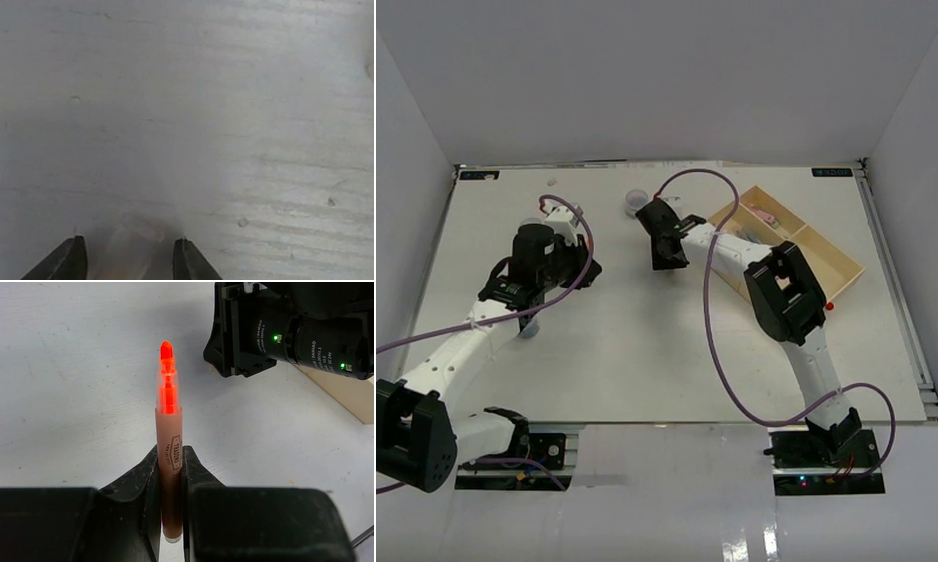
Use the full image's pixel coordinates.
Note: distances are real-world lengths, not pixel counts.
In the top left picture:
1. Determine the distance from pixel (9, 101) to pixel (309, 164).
about 3.1 inches
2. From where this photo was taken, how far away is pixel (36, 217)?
about 5.7 inches
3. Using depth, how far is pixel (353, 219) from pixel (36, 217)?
about 3.4 inches
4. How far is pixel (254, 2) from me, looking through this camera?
about 5.3 inches
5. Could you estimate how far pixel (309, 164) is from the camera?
about 5.7 inches
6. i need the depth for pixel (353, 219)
about 5.9 inches
